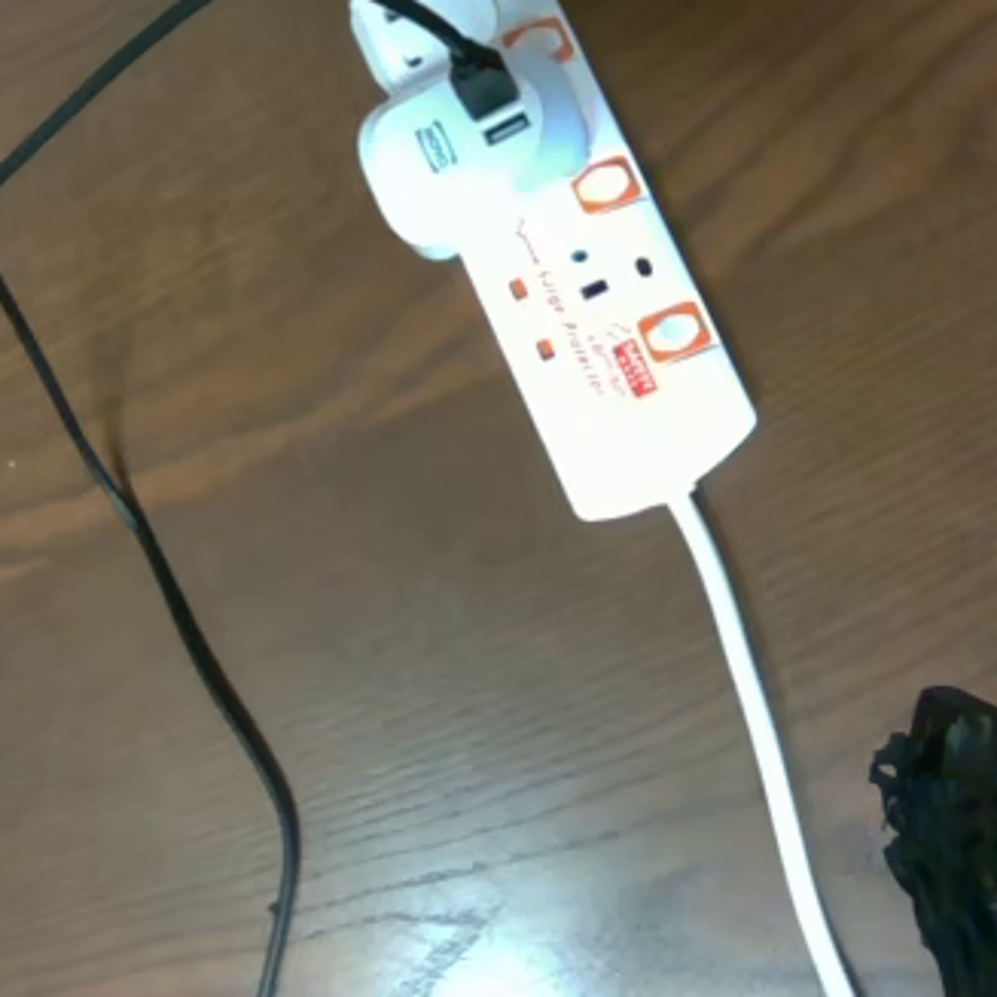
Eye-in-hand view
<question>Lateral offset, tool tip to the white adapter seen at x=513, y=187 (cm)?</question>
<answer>Right 4.3 cm</answer>
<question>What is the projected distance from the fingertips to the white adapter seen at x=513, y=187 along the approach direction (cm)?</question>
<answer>23.4 cm</answer>
